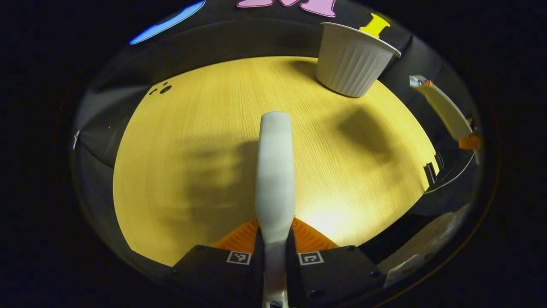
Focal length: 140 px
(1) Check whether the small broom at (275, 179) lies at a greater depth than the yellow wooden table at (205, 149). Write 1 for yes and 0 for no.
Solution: 0
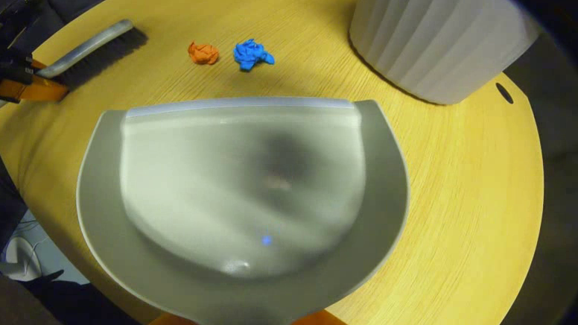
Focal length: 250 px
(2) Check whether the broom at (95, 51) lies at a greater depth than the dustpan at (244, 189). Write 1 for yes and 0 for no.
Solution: 1
